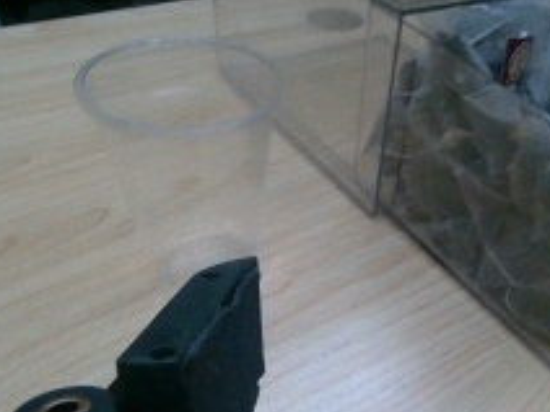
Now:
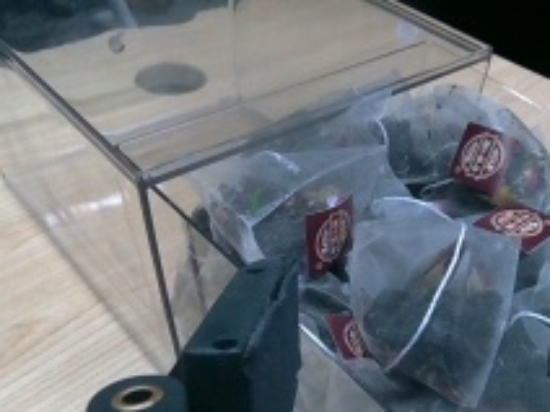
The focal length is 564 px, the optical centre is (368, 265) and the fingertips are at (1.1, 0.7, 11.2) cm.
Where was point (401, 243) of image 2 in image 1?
out of view
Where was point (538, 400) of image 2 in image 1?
out of view
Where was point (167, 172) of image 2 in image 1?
[417, 7]
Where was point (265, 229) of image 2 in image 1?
[480, 47]
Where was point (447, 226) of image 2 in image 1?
out of view
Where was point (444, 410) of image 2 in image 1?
out of view
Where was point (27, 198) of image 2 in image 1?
[241, 85]
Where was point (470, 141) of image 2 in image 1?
out of view
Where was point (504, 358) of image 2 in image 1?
out of view
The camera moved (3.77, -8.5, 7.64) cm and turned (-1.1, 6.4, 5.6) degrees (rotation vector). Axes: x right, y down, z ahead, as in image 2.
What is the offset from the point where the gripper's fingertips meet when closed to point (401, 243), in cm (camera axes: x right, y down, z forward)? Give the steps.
Same point in image 1: out of view, so can't triangulate
Estimated depth ≈ 15.1 cm
Right of the camera = (x − centre x) × depth / focal length = (401 − 368) × 15.1 / 564 = 0.9 cm
Down from the camera = (y − centre y) × depth / focal length = (243 − 265) × 15.1 / 564 = -0.6 cm
From the fingertips = (right, down, depth) − fingertips = (0.9, -0.6, 15.1) − (1.1, 0.7, 11.2) = (-0.2, -1.3, 3.9) cm
If I closed now, would that point be between the fingertips? no
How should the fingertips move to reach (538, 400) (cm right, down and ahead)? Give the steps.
Same point in image 1: out of view, so can't triangulate
Estimated depth ≈ 13.3 cm
Right of the camera = (x − centre x) × depth / focal length = (538 − 368) × 13.3 / 564 = 4.0 cm
Down from the camera = (y − centre y) × depth / focal length = (400 − 265) × 13.3 / 564 = 3.2 cm
From the fingertips = (right, down, depth) − fingertips = (4.0, 3.2, 13.3) − (1.1, 0.7, 11.2) = (2.9, 2.5, 2.1) cm
If I closed now, would that point be between the fingertips? no
